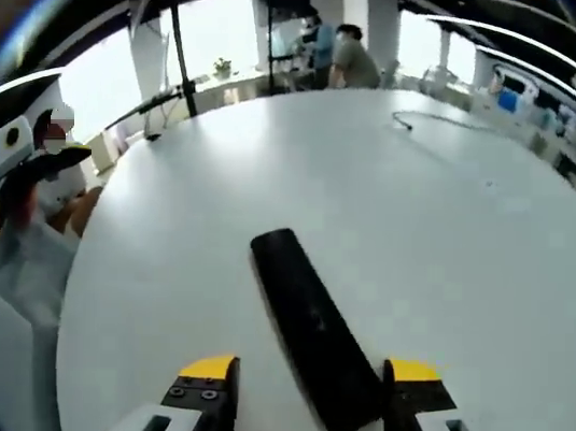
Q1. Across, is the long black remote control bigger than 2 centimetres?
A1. yep

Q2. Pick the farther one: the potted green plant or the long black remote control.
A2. the potted green plant

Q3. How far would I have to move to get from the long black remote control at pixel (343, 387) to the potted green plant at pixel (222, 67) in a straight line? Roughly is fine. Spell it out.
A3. three hundred two centimetres

